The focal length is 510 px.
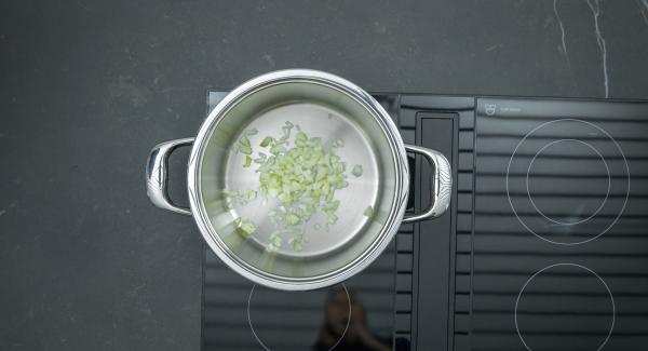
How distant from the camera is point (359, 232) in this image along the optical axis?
917mm

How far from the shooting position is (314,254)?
0.90 metres

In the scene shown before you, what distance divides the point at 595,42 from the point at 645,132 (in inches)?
7.7

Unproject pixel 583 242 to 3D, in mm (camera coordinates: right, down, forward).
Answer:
(466, 120, 907)

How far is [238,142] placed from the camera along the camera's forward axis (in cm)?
90

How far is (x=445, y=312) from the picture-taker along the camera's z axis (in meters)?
0.87

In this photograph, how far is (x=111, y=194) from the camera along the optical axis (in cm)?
96

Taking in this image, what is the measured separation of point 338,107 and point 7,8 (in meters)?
0.66

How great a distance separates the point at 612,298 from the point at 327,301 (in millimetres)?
515

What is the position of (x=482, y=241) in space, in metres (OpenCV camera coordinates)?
(0.28, 0.11, 0.88)

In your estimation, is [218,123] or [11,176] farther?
[11,176]

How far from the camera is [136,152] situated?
96 centimetres

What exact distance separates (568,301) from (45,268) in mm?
969

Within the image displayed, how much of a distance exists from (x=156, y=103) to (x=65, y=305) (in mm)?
421

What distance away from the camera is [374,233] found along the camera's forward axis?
90 cm

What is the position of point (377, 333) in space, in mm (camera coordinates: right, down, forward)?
(92, 271, 869)

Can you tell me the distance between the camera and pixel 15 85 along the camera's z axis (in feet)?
3.15

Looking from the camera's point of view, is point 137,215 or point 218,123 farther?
point 137,215

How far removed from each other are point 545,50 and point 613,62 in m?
0.14

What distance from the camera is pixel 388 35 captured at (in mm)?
962

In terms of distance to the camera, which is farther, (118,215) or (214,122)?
(118,215)
